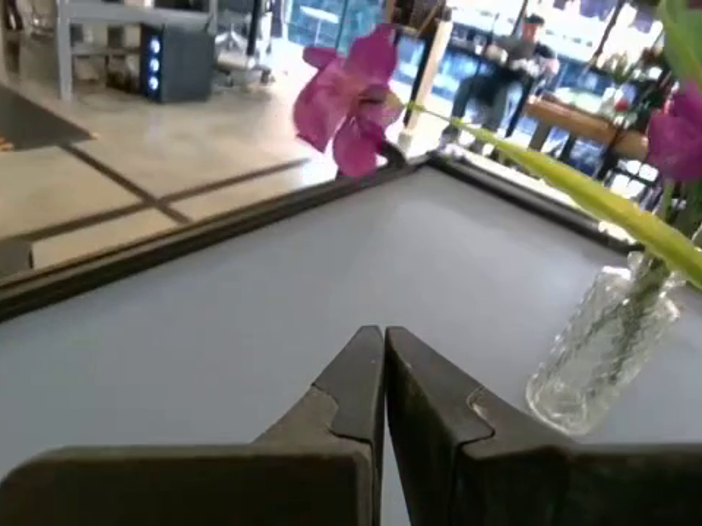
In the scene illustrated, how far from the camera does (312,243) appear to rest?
0.492 meters

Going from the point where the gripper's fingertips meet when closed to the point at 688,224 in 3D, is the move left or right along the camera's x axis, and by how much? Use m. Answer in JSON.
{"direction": "right", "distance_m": 0.182}

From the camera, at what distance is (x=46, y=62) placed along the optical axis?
3.523 meters

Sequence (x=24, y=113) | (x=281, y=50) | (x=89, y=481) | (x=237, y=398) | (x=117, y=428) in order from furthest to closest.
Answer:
(x=281, y=50), (x=24, y=113), (x=237, y=398), (x=117, y=428), (x=89, y=481)

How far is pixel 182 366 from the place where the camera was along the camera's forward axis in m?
0.307

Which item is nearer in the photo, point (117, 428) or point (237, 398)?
point (117, 428)

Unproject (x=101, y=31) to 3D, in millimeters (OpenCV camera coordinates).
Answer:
(-1863, -1728, 3470)

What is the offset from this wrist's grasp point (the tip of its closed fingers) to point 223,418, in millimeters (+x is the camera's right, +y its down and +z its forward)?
(-85, 74, 172)

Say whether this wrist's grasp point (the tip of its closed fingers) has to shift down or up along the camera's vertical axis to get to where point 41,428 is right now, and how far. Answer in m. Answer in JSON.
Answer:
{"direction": "down", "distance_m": 0.068}

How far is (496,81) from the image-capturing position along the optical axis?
3325 mm

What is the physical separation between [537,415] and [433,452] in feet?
1.087

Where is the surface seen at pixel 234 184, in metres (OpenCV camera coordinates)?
(-0.660, -0.441, 2.666)

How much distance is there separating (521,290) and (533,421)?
48.2cm

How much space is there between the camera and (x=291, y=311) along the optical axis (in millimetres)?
386

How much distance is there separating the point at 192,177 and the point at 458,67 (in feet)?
7.131

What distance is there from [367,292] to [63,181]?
2355mm

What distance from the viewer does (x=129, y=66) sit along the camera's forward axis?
3.512m

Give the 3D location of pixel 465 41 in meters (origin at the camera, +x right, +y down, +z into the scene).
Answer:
(0.829, -1.608, 3.459)

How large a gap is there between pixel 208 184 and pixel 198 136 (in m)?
0.744

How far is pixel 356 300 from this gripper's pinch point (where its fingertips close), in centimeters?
31.5

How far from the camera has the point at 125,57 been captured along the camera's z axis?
11.438 feet

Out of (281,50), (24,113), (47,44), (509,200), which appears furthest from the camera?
(281,50)

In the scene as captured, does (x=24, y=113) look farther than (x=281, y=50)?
No

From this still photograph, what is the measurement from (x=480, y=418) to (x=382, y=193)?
23.67 inches

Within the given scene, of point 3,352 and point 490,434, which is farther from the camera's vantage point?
point 3,352

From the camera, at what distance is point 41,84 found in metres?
3.290

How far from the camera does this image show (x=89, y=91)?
3392 millimetres
